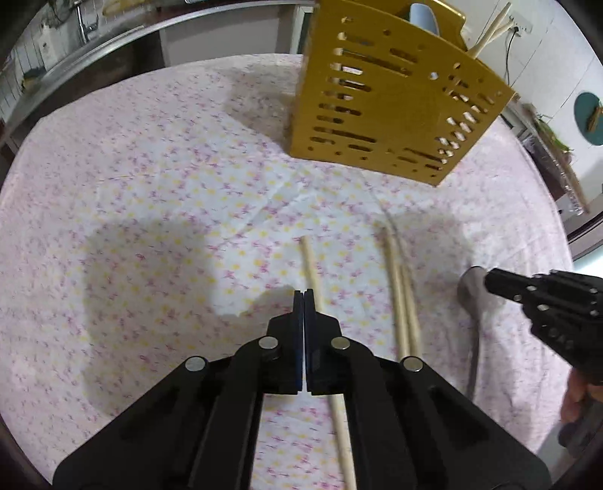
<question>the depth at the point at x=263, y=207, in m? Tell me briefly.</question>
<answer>0.155 m or so.</answer>
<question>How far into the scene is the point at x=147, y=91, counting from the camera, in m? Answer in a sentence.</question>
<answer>The point at x=147, y=91 sits about 0.190 m away.</answer>
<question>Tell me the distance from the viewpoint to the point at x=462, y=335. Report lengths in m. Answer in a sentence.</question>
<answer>That's 0.143 m.</answer>
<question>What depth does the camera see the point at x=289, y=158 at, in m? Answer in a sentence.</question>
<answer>It's 0.175 m away.</answer>
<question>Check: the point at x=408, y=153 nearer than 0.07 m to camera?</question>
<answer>No.</answer>
